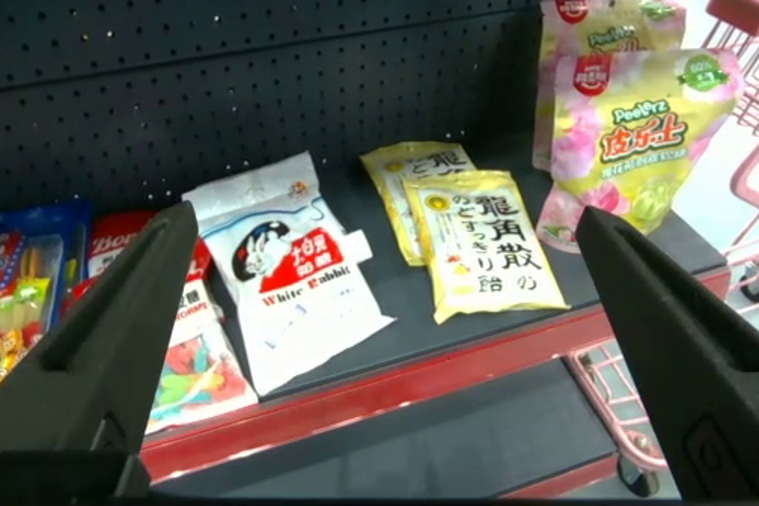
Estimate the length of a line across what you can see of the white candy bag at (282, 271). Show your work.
Actual size: about 14.0 cm
Endpoints: (228, 291), (363, 242)
Size in pixels = sqrt((363 - 228)^2 + (291 - 242)^2) = 144 px
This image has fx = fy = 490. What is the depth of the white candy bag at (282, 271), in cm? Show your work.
Depth = focal length * actual size / size in pixels = 490 * 14.0 / 144 = 47.6 cm
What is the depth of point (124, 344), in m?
0.092
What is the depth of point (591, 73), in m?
0.437
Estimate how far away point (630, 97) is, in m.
0.440
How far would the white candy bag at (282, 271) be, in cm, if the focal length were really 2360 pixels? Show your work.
Depth = focal length * actual size / size in pixels = 2360 * 14.0 / 144 = 229.4 cm
